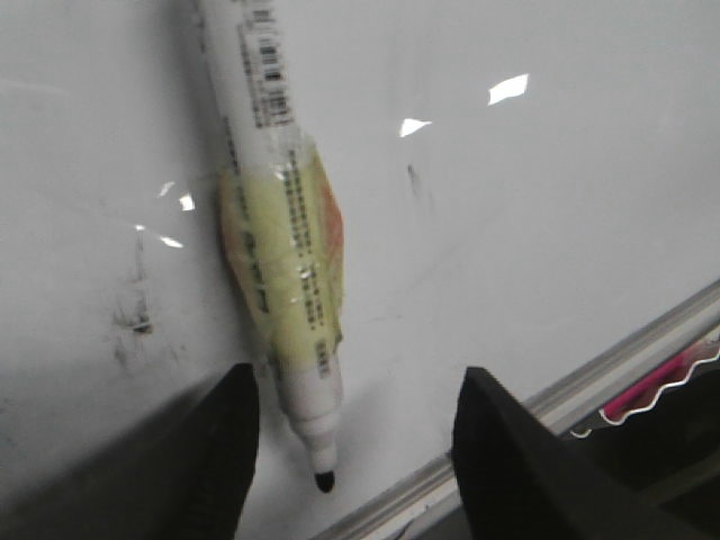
The camera's distance to pixel (429, 478) comes out to 18.4 centimeters.
Between pixel (142, 497) and pixel (288, 168), the one closer to the camera is pixel (142, 497).
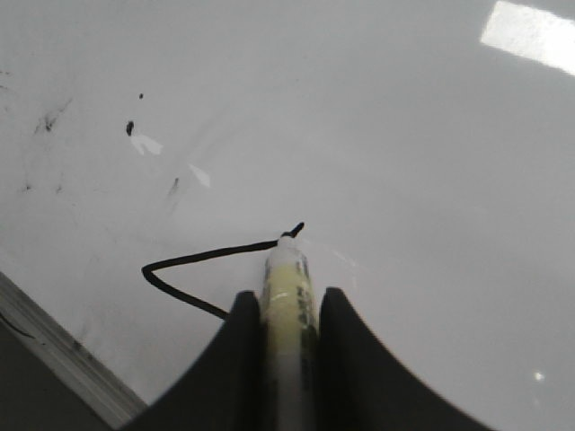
The camera's distance to pixel (337, 253) comes out to 17.9 centimeters.
Between pixel (451, 177) and pixel (377, 365), the one closer to the camera is pixel (377, 365).
